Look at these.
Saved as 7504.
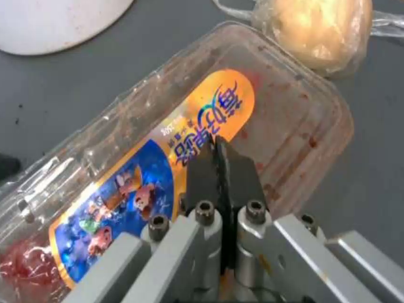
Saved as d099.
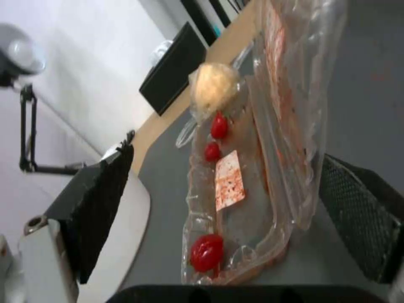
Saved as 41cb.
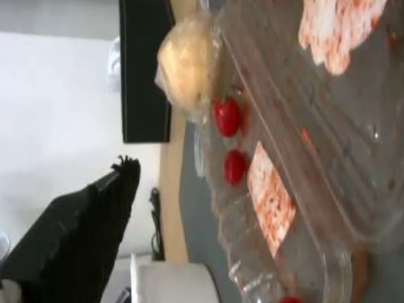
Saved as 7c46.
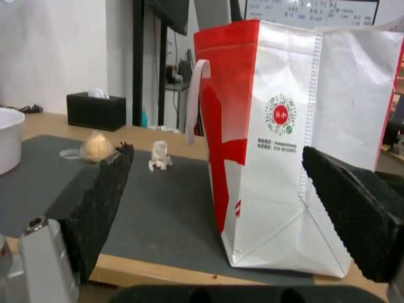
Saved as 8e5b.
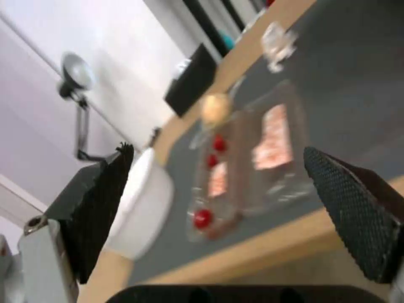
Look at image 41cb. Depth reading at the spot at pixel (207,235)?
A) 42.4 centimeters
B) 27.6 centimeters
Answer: A
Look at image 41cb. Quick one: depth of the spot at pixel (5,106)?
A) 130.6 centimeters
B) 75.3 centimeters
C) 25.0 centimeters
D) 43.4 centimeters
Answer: B
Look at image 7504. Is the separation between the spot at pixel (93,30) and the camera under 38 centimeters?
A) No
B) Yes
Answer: B
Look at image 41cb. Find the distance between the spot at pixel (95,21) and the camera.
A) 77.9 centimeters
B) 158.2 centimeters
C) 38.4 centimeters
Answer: A
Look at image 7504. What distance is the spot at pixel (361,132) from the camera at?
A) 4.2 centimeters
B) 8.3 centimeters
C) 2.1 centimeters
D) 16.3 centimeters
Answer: D
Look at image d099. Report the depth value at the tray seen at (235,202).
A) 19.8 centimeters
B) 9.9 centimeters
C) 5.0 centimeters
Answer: A
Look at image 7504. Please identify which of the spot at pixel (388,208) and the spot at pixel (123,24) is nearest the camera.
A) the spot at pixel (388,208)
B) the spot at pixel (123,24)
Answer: A
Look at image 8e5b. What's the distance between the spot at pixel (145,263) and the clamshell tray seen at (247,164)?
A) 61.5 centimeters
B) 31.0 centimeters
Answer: B
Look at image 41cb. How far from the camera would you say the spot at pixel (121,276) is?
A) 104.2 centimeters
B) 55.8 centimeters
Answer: A
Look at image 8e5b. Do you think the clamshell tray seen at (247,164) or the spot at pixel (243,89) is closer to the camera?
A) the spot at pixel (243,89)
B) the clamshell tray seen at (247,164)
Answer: B
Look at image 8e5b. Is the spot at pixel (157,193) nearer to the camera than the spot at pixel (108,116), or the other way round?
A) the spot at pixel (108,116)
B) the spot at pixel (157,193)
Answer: B
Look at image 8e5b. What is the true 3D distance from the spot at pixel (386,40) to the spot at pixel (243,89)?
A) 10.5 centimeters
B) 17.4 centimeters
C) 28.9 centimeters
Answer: C
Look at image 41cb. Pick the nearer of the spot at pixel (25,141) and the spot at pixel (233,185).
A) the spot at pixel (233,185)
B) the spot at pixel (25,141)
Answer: A
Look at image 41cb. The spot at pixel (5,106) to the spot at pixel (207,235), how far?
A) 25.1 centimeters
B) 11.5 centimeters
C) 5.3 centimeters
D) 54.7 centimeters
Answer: D
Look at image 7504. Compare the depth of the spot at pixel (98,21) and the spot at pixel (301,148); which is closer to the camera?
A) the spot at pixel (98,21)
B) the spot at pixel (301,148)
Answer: B
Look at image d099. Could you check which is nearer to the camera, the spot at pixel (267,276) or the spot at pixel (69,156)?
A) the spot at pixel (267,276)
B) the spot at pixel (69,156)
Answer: A
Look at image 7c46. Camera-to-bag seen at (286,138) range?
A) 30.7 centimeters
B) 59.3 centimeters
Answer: A
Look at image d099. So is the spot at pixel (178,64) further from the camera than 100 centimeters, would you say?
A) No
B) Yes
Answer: A
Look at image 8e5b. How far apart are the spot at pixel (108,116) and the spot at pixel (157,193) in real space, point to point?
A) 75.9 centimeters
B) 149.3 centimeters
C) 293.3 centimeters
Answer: A
